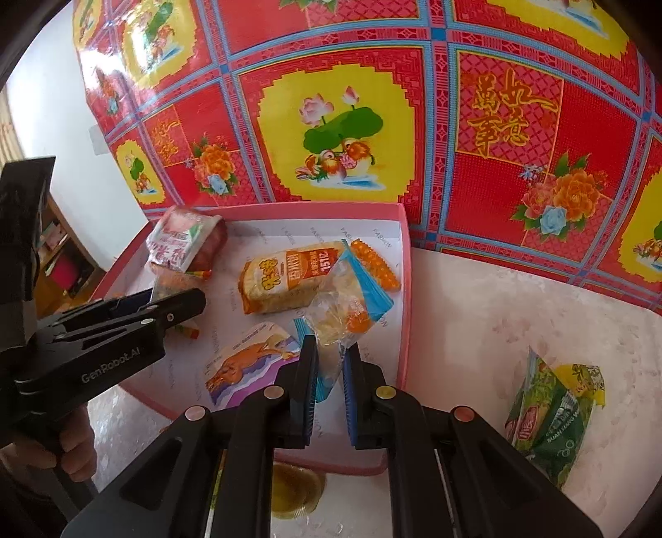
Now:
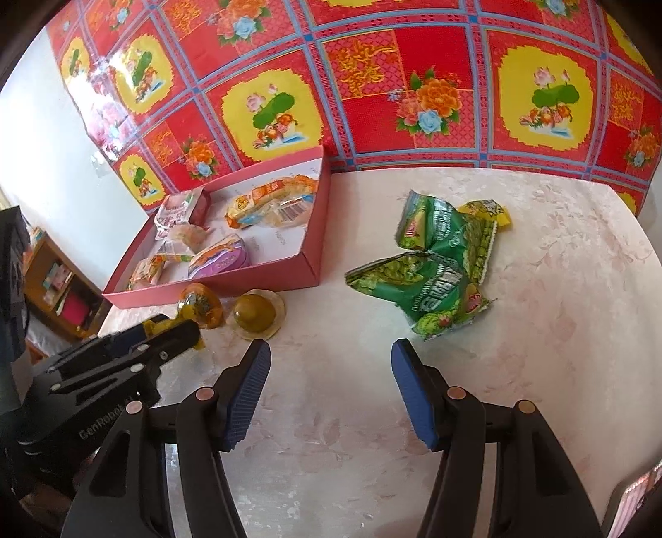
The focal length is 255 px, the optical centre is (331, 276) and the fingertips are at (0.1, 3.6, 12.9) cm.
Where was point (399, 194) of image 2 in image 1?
[492, 308]
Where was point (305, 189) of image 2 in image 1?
[371, 277]
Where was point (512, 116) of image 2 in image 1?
[631, 241]
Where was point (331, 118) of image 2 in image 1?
[429, 172]
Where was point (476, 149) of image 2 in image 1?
[581, 265]
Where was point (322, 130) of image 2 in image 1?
[410, 185]
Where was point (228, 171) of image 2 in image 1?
[251, 198]
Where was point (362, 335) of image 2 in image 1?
out of view
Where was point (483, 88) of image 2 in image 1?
[622, 203]
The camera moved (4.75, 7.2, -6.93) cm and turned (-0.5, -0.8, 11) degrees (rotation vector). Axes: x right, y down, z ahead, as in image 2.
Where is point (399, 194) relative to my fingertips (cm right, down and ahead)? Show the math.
In image 1: (492, 308)
Lens distortion: too large to triangulate
Depth ≈ 19.4 cm
Right of the camera ≈ 5.5 cm
Down from the camera ≈ -6.6 cm
Offset = (right, down, depth) − fingertips = (5.5, -6.6, 19.4) − (0.1, 3.6, 12.9) = (5.4, -10.2, 6.5) cm
Would closing now pinch that exact spot? no
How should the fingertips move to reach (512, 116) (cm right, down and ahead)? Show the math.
In image 1: (631, 241)
Lens distortion: too large to triangulate
Depth ≈ 14.3 cm
Right of the camera ≈ 15.5 cm
Down from the camera ≈ -13.8 cm
Offset = (right, down, depth) − fingertips = (15.5, -13.8, 14.3) − (0.1, 3.6, 12.9) = (15.4, -17.4, 1.4) cm
Would closing now pinch that exact spot? no
